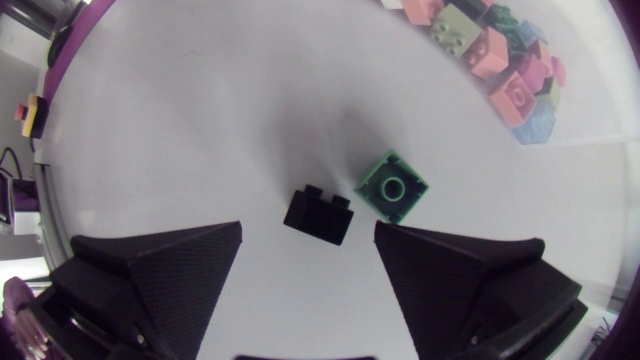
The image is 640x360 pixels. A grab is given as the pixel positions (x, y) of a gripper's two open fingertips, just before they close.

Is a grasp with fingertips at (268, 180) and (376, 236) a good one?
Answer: Yes

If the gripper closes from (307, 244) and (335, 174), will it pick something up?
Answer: Yes

